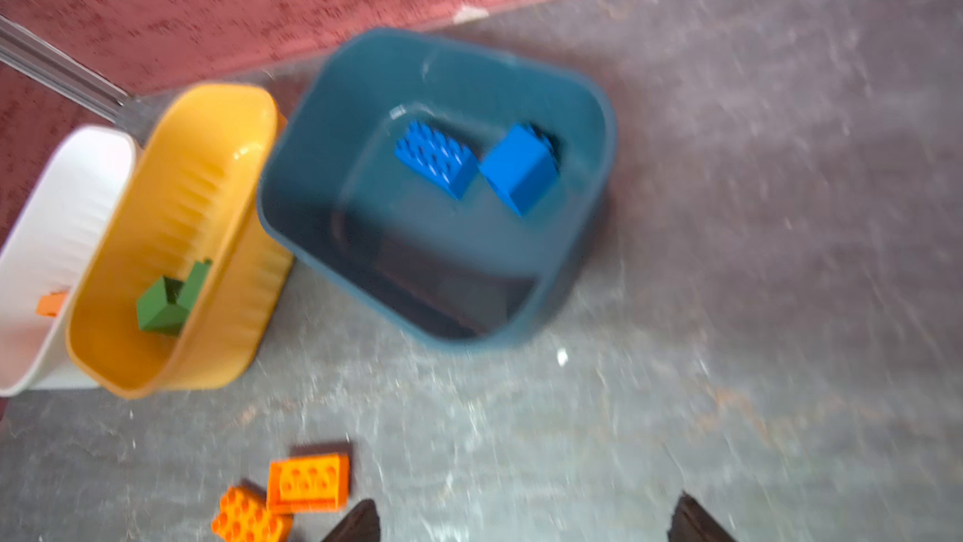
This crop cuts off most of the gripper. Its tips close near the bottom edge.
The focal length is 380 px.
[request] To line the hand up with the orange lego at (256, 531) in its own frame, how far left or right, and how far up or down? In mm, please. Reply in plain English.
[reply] The sideways and vertical offset from the gripper's axis to the orange lego at (256, 531) is 191 mm to the left and 173 mm down.
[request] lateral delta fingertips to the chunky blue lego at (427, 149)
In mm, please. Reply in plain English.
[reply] For the fingers to line up with the chunky blue lego at (427, 149), the hand should shift 67 mm to the left.
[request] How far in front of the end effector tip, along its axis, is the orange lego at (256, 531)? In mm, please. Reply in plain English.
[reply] The orange lego at (256, 531) lies ahead of the gripper tips, along the gripper axis, by 118 mm.
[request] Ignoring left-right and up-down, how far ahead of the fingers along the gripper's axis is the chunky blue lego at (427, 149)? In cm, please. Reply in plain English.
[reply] Depth-wise, along the approach, the chunky blue lego at (427, 149) lies in front of the fingers by 24.9 cm.
